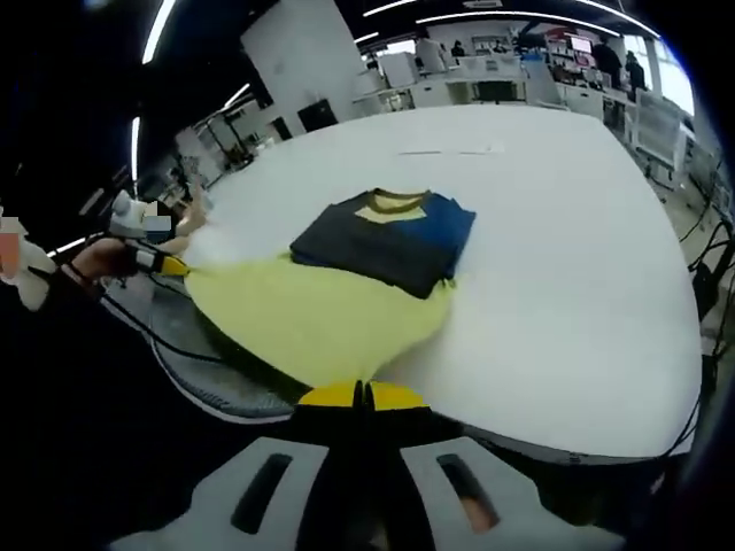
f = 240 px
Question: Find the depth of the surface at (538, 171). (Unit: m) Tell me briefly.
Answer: The estimated depth of the surface at (538, 171) from the camera is 0.39 m.

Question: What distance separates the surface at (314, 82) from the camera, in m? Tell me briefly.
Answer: The distance between the lens and the surface at (314, 82) is 2.32 m.

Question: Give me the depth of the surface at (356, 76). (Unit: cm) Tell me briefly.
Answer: The surface at (356, 76) appears at a camera distance of 209 cm.

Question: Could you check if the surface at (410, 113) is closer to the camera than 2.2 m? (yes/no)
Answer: Yes.

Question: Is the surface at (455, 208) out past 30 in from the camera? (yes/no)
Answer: No.

